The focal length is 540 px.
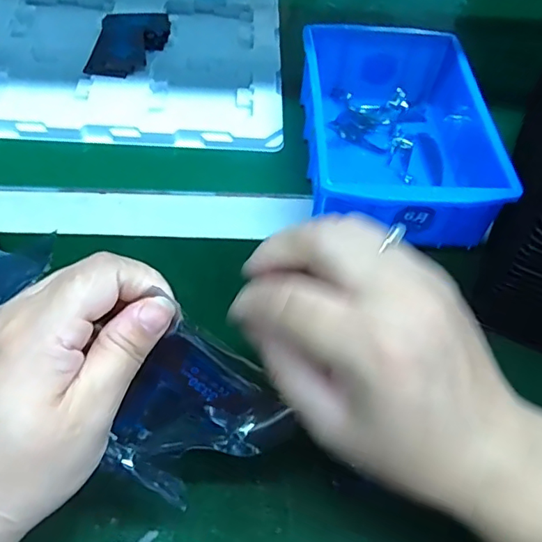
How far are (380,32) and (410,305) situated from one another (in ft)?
1.161

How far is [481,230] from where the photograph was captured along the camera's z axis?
37.8 cm

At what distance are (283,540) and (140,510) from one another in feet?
0.250

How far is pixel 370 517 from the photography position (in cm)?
28.4

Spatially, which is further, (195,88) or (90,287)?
(195,88)

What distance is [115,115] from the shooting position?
0.451m

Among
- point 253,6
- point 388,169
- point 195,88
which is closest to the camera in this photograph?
point 388,169

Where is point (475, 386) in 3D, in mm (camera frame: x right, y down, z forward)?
(71, 40, 187)

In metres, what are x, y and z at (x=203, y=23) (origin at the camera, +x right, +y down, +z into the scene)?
(-0.070, -0.254, 0.549)

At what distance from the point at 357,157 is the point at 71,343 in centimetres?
31.2

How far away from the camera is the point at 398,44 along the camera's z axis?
462mm

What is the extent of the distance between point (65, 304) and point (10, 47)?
41.5 centimetres

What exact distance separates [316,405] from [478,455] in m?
0.058

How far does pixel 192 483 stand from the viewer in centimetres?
28.9

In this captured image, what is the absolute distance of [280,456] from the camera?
302mm

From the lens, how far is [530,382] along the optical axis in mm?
460

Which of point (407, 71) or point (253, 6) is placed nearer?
point (407, 71)

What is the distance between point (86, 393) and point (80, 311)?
29mm

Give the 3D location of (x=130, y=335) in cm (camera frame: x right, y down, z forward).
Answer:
(-5.4, 2.5, 20.6)

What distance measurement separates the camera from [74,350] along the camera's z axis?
19.3 cm

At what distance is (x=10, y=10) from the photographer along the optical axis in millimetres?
524

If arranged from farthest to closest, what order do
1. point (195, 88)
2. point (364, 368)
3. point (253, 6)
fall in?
point (253, 6)
point (195, 88)
point (364, 368)

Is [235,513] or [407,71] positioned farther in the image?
[407,71]
